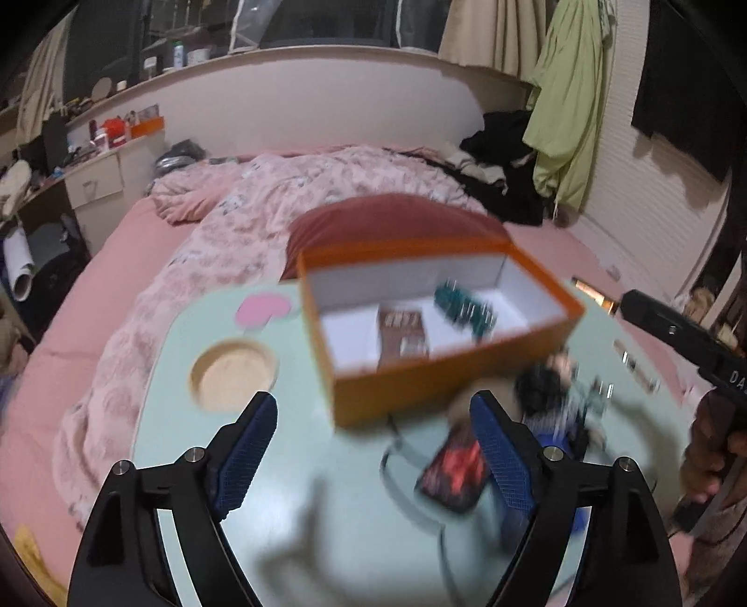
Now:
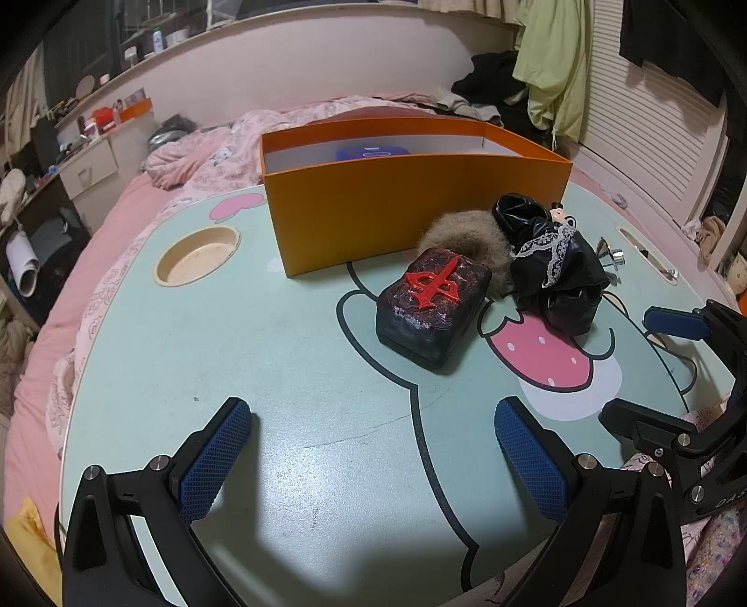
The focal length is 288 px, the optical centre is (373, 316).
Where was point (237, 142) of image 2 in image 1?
[248, 192]
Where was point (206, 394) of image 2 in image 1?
[281, 535]
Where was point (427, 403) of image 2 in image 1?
[451, 539]
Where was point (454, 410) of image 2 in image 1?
[467, 542]
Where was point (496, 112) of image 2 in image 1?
[501, 175]
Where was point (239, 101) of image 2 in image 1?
[250, 135]
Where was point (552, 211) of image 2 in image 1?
[560, 364]
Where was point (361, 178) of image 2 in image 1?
[417, 369]
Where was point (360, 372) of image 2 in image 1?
[404, 520]
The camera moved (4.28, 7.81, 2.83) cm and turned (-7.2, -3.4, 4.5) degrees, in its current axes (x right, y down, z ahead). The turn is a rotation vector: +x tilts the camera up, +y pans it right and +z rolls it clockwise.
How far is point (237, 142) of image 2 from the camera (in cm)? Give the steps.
Match in image 1: (248, 192)
Lens distortion: too large to triangulate
Depth ~ 58.7 cm
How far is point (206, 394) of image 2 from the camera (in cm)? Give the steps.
Match in image 1: (281, 535)
Lens distortion: too large to triangulate
Depth ~ 11.7 cm
